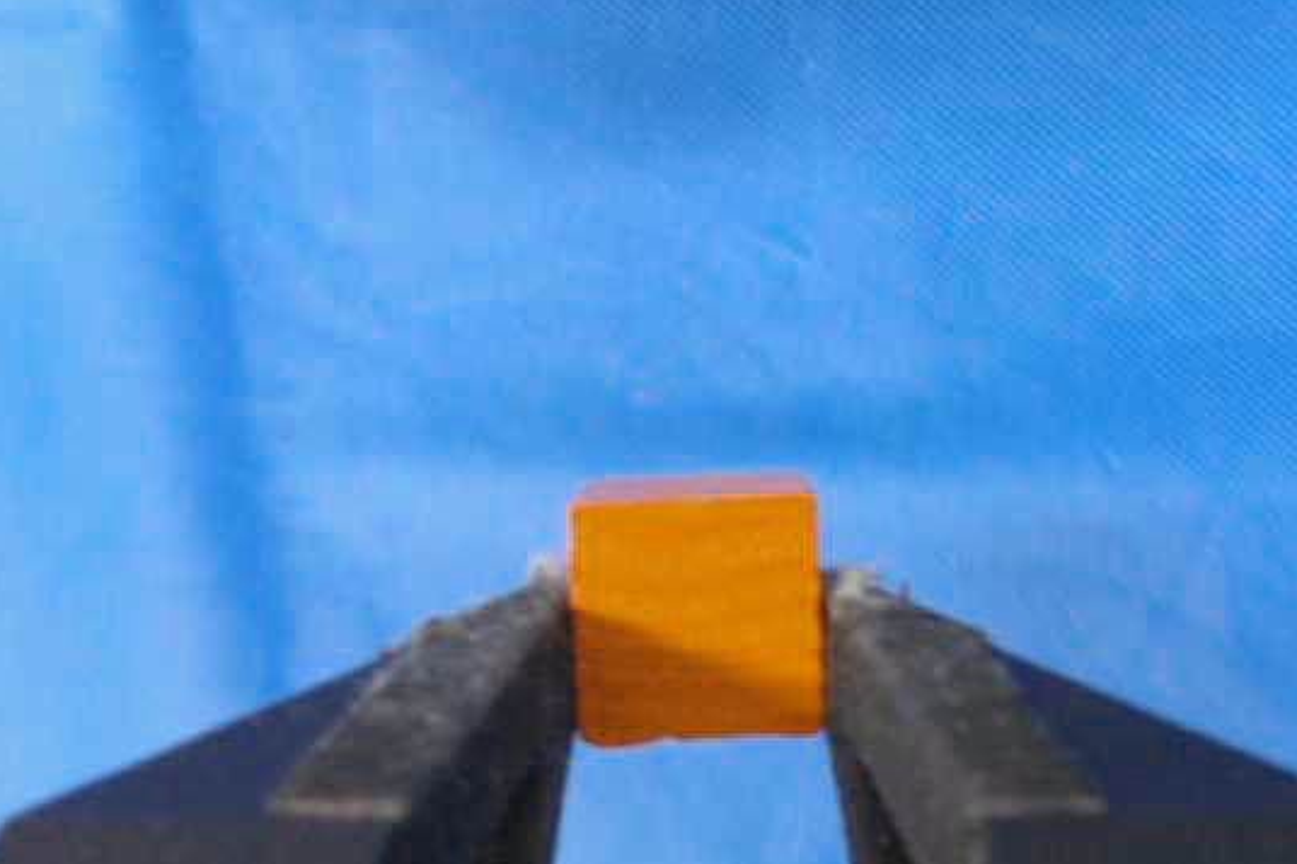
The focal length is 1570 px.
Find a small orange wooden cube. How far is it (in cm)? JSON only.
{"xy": [698, 606], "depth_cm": 15.5}
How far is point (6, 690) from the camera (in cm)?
27.3
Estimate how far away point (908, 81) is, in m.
0.253
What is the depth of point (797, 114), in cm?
25.4
